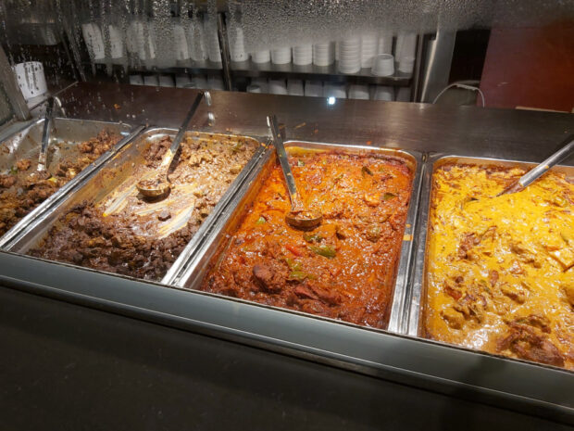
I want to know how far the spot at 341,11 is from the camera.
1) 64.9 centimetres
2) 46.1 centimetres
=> 1
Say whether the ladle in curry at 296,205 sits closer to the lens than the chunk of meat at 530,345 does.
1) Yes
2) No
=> 2
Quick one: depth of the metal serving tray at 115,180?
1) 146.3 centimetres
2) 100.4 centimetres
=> 2
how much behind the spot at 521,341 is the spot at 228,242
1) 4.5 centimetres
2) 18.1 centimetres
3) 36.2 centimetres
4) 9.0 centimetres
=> 2
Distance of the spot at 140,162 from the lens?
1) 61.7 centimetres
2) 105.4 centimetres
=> 2
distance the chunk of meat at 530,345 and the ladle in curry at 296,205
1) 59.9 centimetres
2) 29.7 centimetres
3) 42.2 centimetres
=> 3
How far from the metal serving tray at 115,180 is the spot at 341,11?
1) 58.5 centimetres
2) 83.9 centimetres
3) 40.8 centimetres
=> 1
